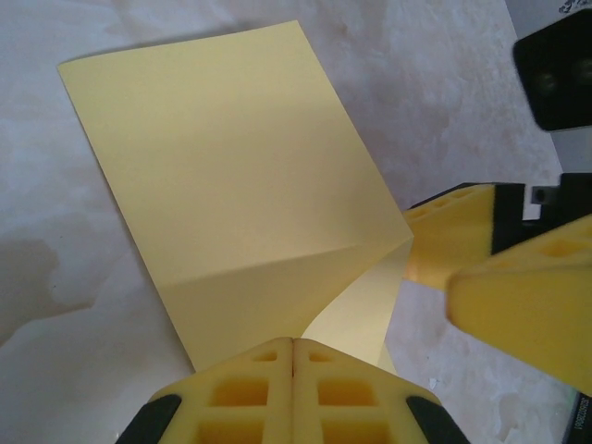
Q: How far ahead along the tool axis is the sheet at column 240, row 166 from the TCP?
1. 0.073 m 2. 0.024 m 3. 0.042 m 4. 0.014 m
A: 1.
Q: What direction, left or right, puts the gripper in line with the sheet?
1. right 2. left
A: 2.
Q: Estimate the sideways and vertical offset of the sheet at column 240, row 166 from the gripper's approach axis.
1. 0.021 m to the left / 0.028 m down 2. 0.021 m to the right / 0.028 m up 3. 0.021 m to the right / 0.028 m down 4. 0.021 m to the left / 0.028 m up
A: 4.
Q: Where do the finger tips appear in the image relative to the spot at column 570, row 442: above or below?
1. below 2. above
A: 2.
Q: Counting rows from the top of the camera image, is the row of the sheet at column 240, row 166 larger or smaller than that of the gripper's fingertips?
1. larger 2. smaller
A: 2.
